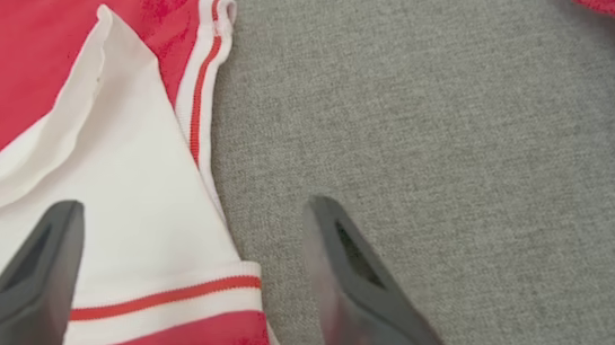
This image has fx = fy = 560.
### For this image, determine the depth of pixel (128, 315). No need to be exact. Don't use digits.
fifteen centimetres

### What distance is pixel (148, 19) from the camera at? No need to be exact. Don't use digits.
twenty-two centimetres

### How far does the camera sit from pixel (384, 36)? No need to be exact. Don't use digits.
twenty-one centimetres

